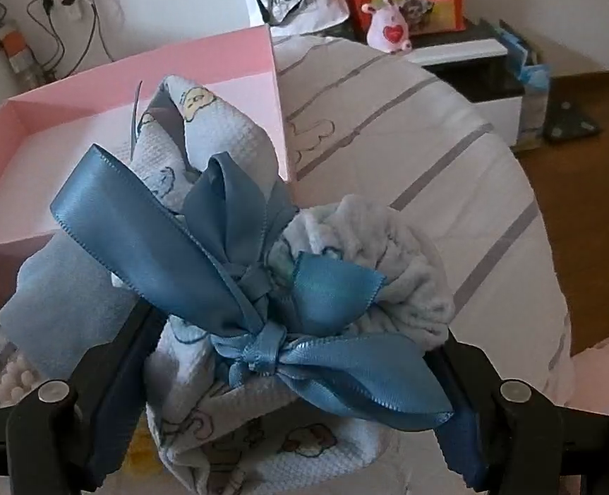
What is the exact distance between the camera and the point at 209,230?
0.291 ft

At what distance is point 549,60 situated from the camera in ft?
5.13

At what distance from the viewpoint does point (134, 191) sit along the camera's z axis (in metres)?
0.08

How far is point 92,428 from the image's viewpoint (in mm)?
68

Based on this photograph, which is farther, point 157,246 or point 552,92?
point 552,92

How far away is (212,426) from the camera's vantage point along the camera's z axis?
0.289 feet

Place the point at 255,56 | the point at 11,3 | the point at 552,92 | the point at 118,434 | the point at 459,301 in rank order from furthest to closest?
the point at 552,92 → the point at 11,3 → the point at 255,56 → the point at 459,301 → the point at 118,434

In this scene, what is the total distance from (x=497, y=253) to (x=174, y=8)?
140.6 centimetres

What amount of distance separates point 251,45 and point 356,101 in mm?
127

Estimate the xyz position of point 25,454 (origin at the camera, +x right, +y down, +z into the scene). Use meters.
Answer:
(-0.045, 0.037, 0.056)

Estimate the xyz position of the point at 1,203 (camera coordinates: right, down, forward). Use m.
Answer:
(-0.277, -0.033, 0.327)

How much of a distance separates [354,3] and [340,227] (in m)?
1.32

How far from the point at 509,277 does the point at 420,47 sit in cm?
114.6

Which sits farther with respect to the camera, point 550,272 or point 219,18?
point 219,18

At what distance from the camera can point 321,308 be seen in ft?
0.28

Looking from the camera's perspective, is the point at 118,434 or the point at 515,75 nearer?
the point at 118,434

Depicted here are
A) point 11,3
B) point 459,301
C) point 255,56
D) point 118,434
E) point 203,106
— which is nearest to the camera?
point 118,434

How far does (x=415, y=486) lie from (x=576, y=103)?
6.480 feet

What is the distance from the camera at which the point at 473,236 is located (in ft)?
0.73

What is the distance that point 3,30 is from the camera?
109.0cm

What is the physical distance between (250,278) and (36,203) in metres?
0.31

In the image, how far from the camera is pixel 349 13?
1.19 meters

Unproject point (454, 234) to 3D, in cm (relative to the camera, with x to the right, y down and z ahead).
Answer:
(8.0, -0.6, 22.5)
